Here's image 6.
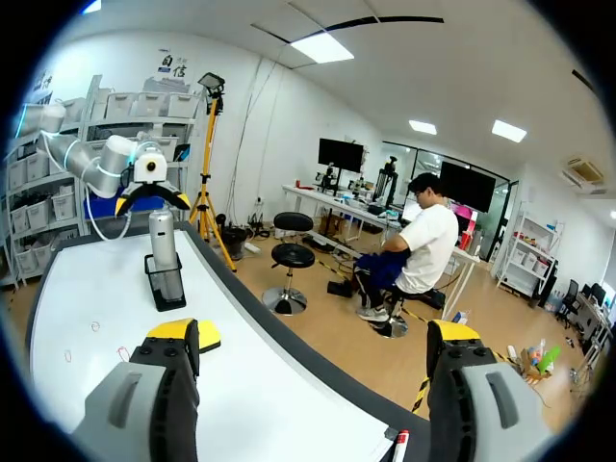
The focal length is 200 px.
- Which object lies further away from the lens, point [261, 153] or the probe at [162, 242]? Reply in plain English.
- Point [261, 153].
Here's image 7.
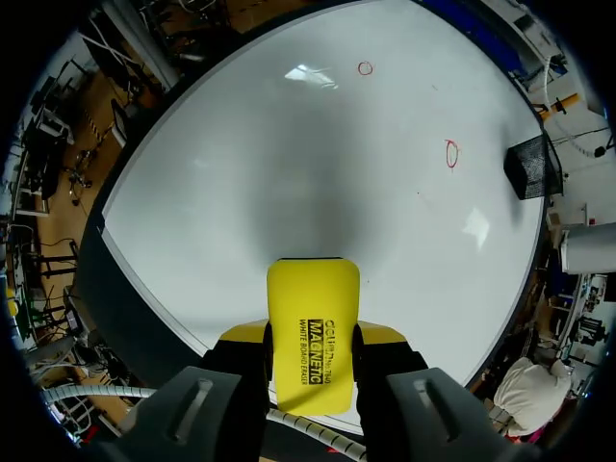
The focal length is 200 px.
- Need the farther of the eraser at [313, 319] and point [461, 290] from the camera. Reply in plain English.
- My answer is point [461, 290].
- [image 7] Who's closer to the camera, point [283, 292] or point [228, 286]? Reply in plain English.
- Going with point [283, 292].
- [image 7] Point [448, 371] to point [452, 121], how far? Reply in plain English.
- About 1.1 ft apart.
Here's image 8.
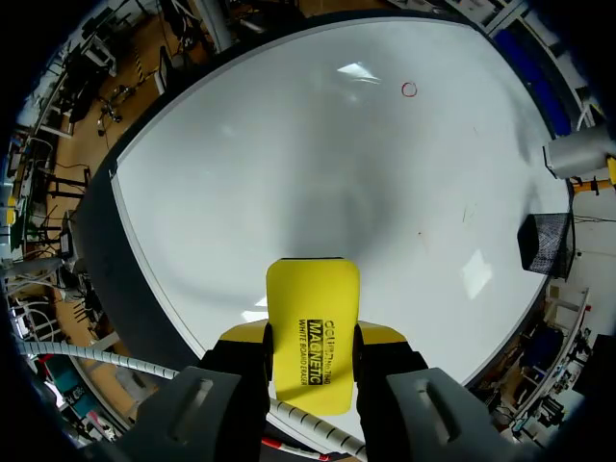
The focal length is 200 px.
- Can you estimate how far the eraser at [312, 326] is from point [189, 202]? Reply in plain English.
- Just about 0.6 ft.
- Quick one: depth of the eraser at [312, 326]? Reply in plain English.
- Roughly 0.3 ft.
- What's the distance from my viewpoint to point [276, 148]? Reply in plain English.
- Roughly 0.6 ft from the viewpoint.
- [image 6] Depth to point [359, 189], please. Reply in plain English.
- Point [359, 189] sits about 9.2 ft away.
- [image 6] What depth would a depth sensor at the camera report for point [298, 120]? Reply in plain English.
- The depth is 9.9 ft.
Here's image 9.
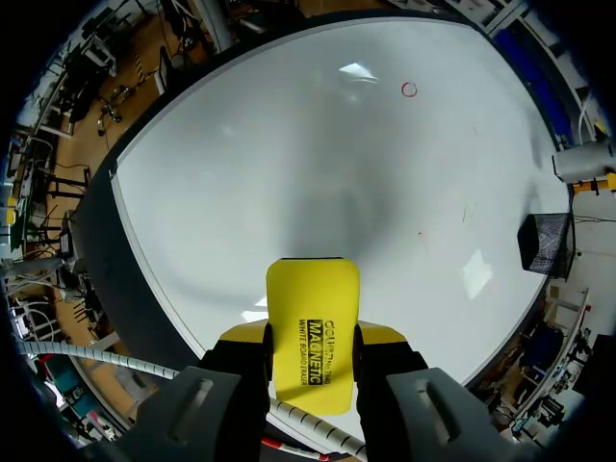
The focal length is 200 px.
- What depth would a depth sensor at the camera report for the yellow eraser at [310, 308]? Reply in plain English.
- It's 0.3 ft away.
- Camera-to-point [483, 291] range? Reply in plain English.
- Around 0.6 ft.
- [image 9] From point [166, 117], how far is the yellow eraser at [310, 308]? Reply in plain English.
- That's roughly 0.9 ft.
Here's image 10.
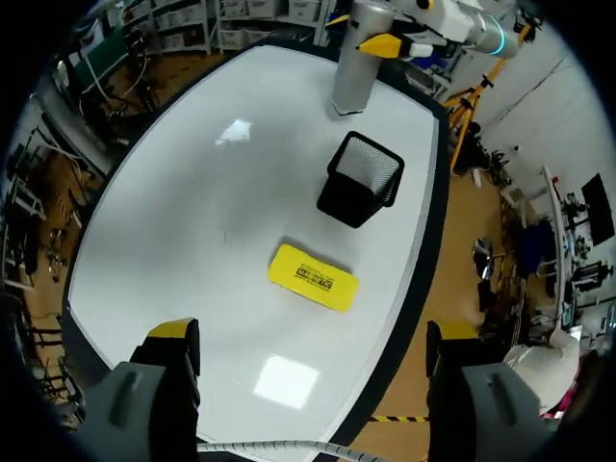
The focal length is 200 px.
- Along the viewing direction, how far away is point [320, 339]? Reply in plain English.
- Roughly 0.8 ft.
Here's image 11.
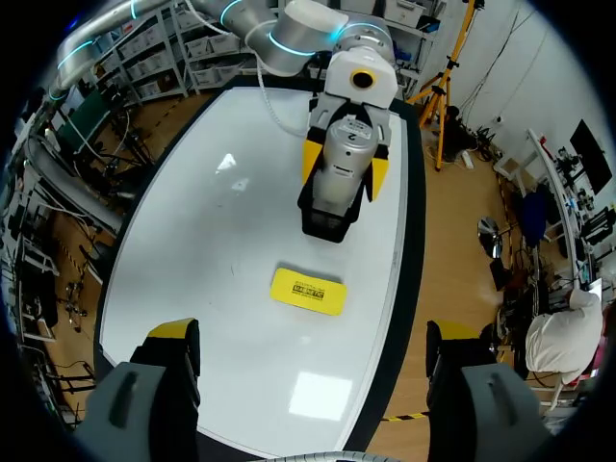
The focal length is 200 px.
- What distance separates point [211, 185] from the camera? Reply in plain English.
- Roughly 1.2 ft.
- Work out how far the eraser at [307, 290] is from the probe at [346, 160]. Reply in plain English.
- My estimate is 0.6 ft.
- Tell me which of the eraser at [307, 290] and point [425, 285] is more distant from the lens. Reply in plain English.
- Point [425, 285] is deeper.
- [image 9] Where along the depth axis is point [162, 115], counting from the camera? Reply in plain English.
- Approximately 0.6 ft.
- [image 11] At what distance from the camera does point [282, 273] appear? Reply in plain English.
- 1.0 ft.
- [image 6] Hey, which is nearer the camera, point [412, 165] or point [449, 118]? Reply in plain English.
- Going with point [449, 118].
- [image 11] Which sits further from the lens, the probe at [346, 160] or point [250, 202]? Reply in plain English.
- Point [250, 202], I'd say.
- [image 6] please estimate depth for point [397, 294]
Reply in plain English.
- 4.6 ft, roughly.
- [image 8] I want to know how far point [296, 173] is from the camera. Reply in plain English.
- Roughly 0.6 ft from the viewpoint.
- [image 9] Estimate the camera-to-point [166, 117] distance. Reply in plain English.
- 0.6 ft.
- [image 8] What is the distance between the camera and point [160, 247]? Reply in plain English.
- 0.6 ft, roughly.
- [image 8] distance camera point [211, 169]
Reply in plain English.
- I'd say 0.6 ft.
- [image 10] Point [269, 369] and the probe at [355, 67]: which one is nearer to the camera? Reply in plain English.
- The probe at [355, 67] sits closer.
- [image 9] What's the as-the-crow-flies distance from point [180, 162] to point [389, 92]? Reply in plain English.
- I'd say 0.8 ft.
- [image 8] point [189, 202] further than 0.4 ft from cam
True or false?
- True.
